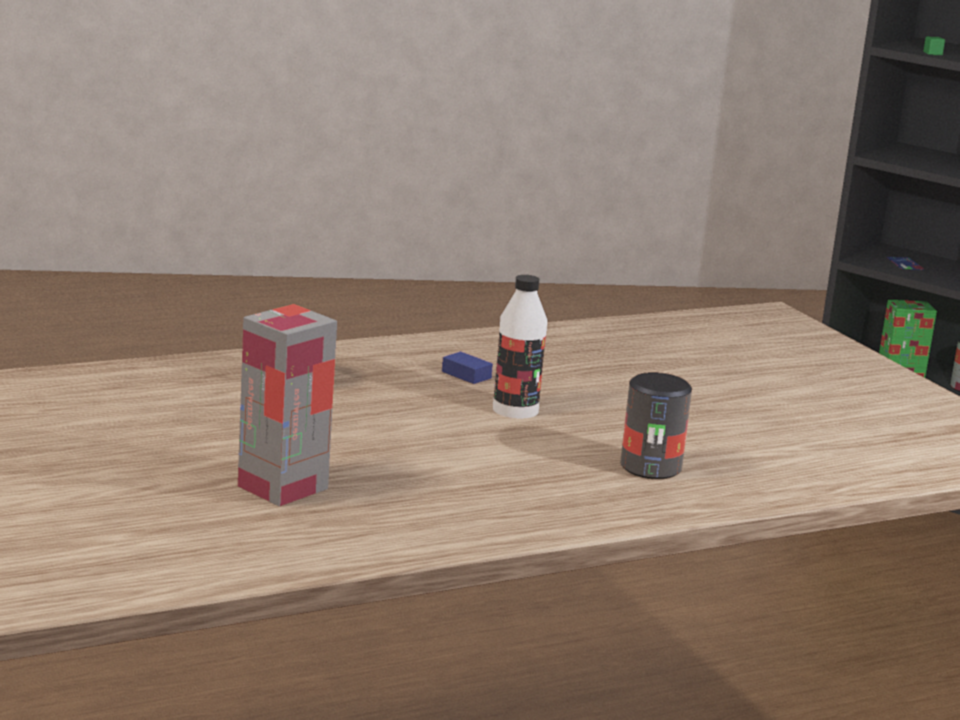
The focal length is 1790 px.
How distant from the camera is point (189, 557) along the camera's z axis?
1.81 m

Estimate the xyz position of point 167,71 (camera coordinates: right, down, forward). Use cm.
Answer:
(-84.7, -78.2, 484.4)

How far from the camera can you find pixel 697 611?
336.4cm

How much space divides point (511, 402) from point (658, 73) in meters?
3.00

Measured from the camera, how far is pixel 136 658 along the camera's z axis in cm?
304.0

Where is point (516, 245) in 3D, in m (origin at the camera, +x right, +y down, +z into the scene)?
(0.106, -0.332, 5.185)

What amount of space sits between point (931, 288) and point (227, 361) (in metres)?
1.95

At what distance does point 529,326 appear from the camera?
2.20 metres

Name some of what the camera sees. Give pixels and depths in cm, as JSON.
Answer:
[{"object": "box", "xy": [286, 403], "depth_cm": 190.4}, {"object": "block", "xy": [467, 367], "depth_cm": 234.3}]

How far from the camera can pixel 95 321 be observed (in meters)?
4.62

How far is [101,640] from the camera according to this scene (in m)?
1.69

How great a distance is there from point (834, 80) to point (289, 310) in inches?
139.05

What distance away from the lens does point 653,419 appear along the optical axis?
6.778 feet

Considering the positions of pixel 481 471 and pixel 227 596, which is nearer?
pixel 227 596

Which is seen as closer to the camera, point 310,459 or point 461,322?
point 310,459

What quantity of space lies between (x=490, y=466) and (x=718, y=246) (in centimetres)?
330.4

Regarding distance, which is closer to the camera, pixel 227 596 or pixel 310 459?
pixel 227 596

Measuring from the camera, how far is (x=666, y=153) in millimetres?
5162
